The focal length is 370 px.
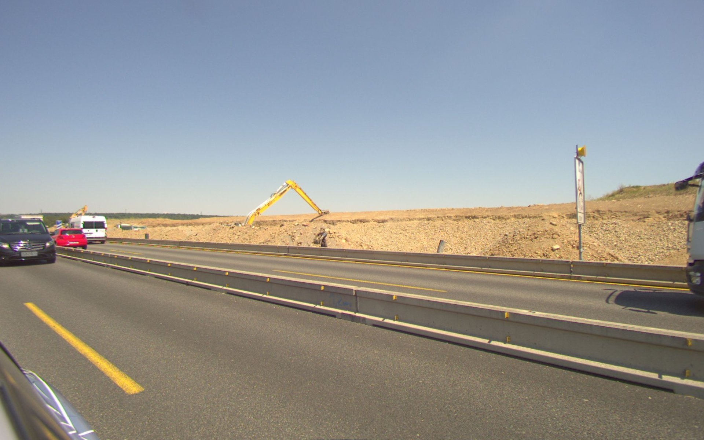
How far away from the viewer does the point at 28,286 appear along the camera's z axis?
9399 millimetres

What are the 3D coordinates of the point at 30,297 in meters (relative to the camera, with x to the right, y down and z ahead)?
(-6.85, 1.65, 7.94)

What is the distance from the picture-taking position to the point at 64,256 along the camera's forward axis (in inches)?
710

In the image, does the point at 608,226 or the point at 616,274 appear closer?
the point at 616,274

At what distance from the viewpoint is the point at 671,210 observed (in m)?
30.2

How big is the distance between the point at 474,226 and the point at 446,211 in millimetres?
5370

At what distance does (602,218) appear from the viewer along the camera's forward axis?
3325 cm

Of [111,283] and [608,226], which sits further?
[608,226]

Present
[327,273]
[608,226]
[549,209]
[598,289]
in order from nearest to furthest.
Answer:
[598,289] → [327,273] → [608,226] → [549,209]

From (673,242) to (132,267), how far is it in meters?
35.1

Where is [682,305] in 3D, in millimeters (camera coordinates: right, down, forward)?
(5967, 1489, 6493)

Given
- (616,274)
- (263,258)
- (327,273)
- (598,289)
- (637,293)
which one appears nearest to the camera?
(637,293)

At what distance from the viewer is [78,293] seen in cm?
818

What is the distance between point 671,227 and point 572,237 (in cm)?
2085

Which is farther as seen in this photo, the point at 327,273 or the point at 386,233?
the point at 386,233

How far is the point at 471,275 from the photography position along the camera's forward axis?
425 inches

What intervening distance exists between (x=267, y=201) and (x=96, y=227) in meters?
22.0

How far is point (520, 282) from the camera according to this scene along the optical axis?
9346 mm

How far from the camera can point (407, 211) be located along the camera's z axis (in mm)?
48731

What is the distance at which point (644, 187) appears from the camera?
5309cm

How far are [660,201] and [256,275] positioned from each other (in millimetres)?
36251

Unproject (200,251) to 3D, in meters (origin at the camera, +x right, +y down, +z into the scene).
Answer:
(-9.19, 1.99, 23.03)

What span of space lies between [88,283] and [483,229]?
35.7 metres
